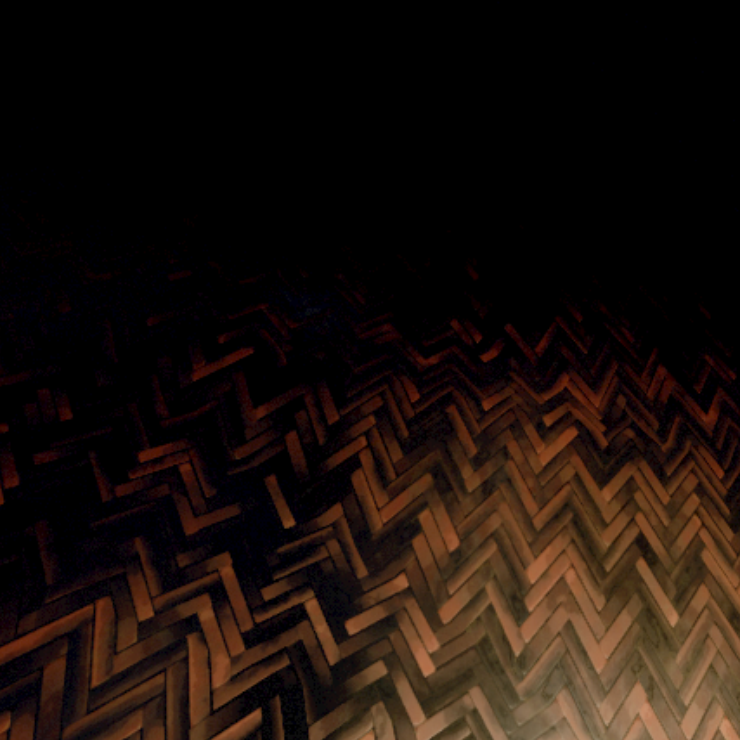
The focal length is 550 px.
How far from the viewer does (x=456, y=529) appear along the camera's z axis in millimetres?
3434

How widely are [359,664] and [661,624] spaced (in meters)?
1.92

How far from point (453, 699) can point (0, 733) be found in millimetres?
2076

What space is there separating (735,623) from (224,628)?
3.18m

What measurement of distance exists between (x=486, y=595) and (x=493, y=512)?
573 millimetres

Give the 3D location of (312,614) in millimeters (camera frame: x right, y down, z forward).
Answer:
(-302, 1360, 2983)

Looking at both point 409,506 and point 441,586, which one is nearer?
point 441,586

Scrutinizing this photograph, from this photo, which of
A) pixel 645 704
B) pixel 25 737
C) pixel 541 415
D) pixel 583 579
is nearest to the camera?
pixel 25 737

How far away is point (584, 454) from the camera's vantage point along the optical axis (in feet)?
13.0

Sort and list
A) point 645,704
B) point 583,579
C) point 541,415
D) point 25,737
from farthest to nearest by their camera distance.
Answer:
point 541,415, point 583,579, point 645,704, point 25,737

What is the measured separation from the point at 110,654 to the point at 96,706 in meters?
0.23

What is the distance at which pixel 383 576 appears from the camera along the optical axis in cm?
318

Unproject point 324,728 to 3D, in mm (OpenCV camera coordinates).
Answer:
(-216, 1787, 2625)

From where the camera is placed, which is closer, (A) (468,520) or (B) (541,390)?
(A) (468,520)

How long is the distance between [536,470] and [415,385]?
1.10 metres

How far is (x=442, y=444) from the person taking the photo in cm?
386

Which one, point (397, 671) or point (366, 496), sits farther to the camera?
point (366, 496)

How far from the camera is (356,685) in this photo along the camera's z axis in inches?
109

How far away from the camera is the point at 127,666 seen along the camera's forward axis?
107 inches

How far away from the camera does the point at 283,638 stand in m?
2.89

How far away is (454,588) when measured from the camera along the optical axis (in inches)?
125

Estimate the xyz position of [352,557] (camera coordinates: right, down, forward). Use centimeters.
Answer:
(-9, 113, 323)

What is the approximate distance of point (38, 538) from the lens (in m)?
3.09
